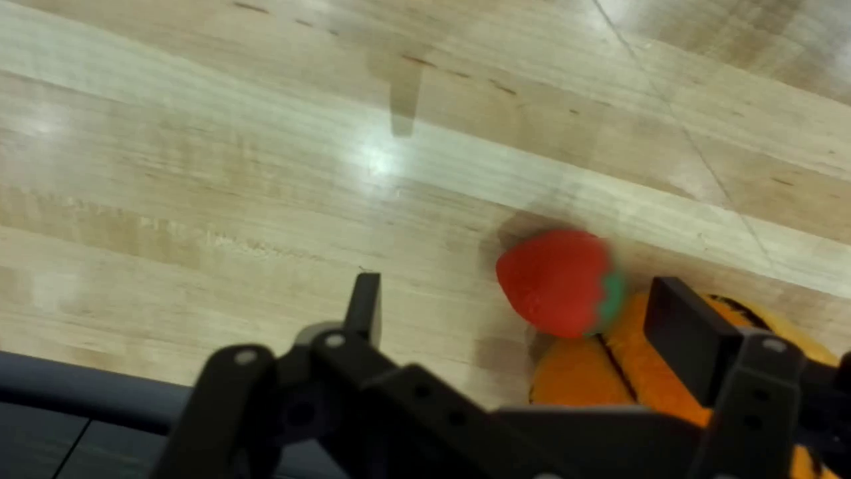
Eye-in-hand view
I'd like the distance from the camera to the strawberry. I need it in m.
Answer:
0.192
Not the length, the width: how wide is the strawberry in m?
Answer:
0.044
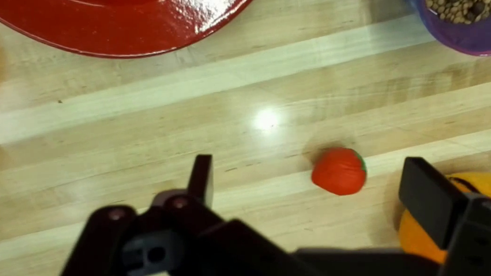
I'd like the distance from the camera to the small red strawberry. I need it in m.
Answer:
0.308
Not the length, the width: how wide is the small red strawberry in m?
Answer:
0.048
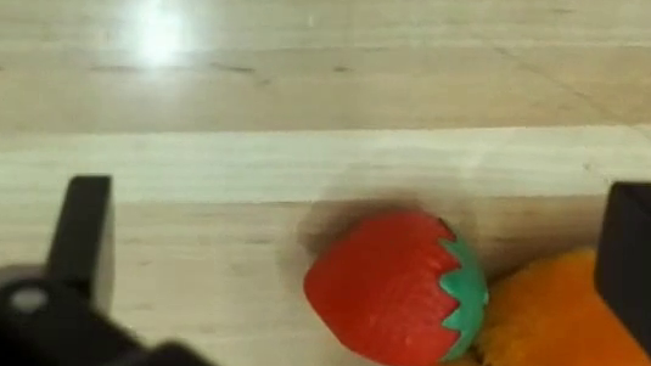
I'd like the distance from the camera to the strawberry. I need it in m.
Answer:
0.247
